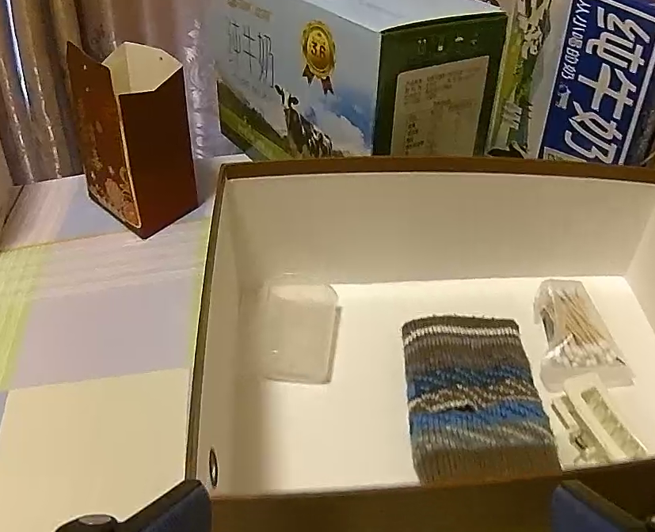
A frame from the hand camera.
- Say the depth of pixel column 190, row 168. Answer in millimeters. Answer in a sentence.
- The z-distance from the camera to pixel column 190, row 168 is 529 mm.
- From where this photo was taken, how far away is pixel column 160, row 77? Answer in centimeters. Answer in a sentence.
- The depth of pixel column 160, row 77 is 48.3 cm.
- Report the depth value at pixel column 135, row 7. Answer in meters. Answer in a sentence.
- Pixel column 135, row 7 has a depth from the camera of 1.219 m.
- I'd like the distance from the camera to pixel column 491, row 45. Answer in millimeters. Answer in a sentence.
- The distance from the camera to pixel column 491, row 45 is 429 mm.
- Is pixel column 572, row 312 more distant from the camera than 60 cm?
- No
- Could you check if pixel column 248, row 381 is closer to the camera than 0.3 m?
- No
